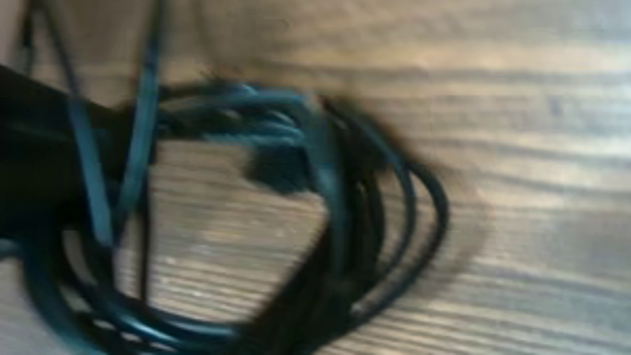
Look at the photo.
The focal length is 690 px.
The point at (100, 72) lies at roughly 0.32 m from the camera.
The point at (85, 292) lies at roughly 0.21 m from the camera.
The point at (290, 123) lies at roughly 0.24 m from the camera.
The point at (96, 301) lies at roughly 0.21 m from the camera.
